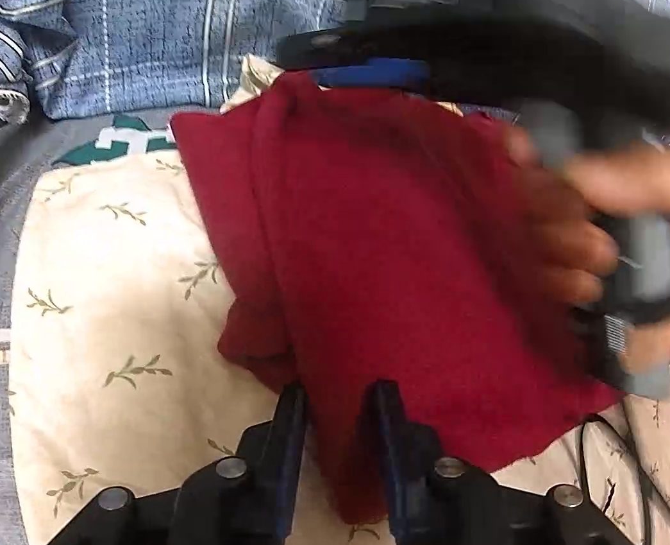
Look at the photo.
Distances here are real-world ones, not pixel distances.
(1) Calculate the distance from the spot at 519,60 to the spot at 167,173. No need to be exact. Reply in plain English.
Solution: The real-world distance between the spot at 519,60 and the spot at 167,173 is approximately 173 mm.
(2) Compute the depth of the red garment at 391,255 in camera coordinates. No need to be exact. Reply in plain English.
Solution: From where the picture was taken, the red garment at 391,255 is about 156 mm away.
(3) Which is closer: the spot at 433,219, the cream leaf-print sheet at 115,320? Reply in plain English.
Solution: Between the cream leaf-print sheet at 115,320 and the spot at 433,219, the nearer to the camera turns out to be the cream leaf-print sheet at 115,320.
